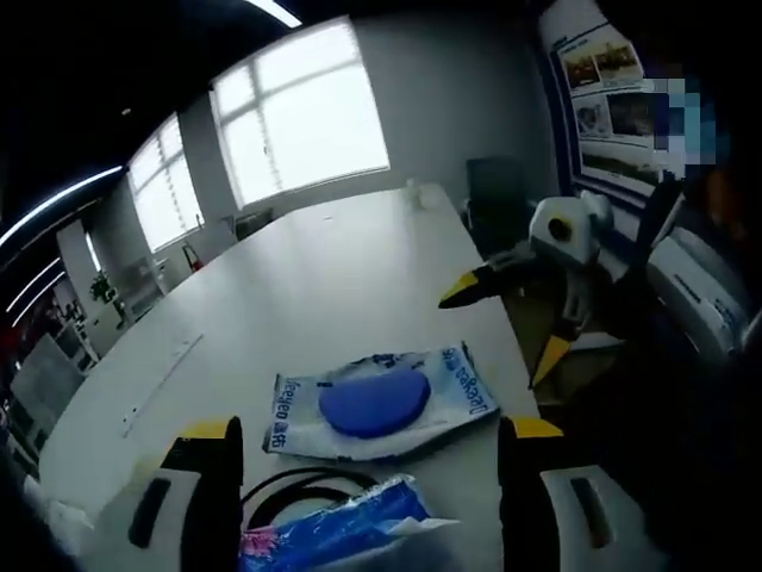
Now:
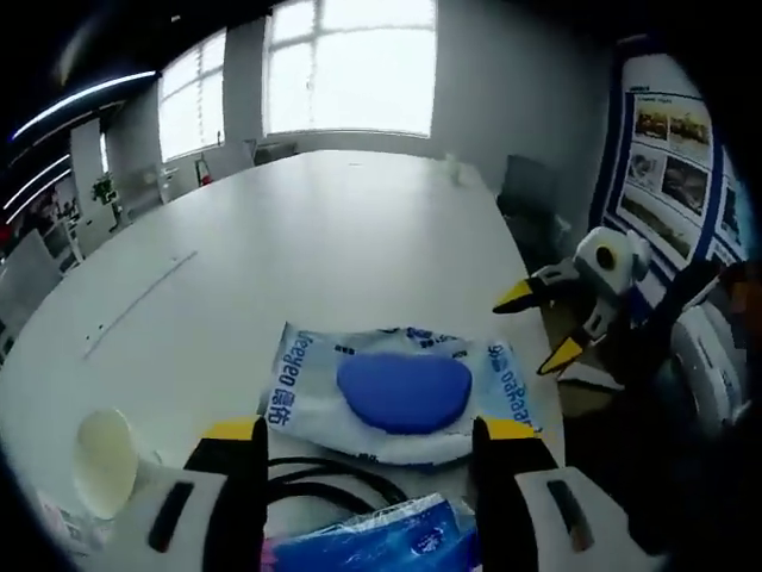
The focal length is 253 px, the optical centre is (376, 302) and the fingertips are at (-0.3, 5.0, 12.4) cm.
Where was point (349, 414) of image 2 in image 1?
[330, 430]
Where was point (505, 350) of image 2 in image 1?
[457, 351]
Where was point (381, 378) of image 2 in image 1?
[352, 398]
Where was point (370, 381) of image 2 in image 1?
[345, 403]
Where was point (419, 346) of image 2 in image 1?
[384, 367]
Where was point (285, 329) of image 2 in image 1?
[277, 379]
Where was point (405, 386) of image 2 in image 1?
[371, 400]
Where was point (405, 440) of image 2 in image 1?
[374, 441]
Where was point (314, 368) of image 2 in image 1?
[302, 403]
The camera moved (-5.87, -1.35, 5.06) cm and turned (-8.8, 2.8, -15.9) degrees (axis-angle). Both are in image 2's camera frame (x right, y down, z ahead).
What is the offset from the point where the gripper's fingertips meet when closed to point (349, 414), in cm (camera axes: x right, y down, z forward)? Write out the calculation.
In image 1: (330, 430)
Lens distortion: too large to triangulate
Depth ≈ 16.9 cm
Right of the camera ≈ -1.9 cm
Down from the camera ≈ 8.1 cm
Offset = (right, down, depth) - fingertips = (-1.9, 8.1, 16.9) - (-0.3, 5.0, 12.4) = (-1.6, 3.1, 4.5) cm
If I closed now, would that point be between the fingertips? no
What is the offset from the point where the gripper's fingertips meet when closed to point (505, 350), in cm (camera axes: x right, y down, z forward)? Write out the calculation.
In image 1: (457, 351)
Lens distortion: too large to triangulate
Depth ≈ 21.0 cm
Right of the camera ≈ 12.0 cm
Down from the camera ≈ 4.5 cm
Offset = (right, down, depth) - fingertips = (12.0, 4.5, 21.0) - (-0.3, 5.0, 12.4) = (12.3, -0.5, 8.6) cm
If I closed now, would that point be between the fingertips? no
